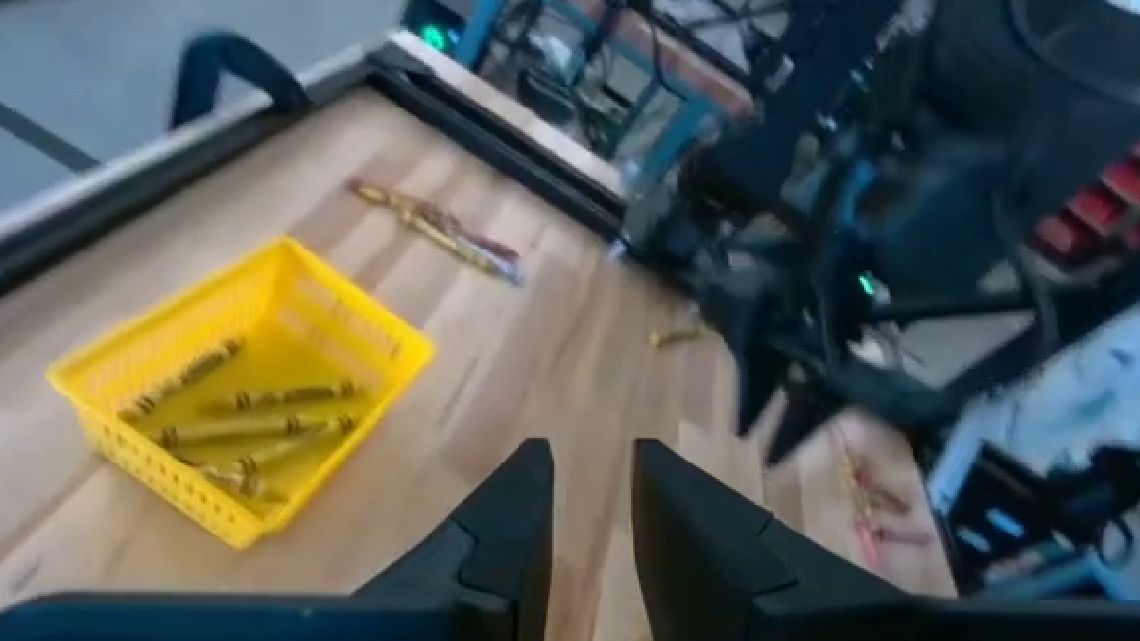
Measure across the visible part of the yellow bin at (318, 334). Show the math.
Real size: about 15.0 cm
Edges: (142, 481), (324, 263)
Apparent size = sqrt((324 - 142)^2 + (481 - 263)^2) = 284 px
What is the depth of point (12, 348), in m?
0.311
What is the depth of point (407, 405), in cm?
41.2
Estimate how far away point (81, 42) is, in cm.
184.1
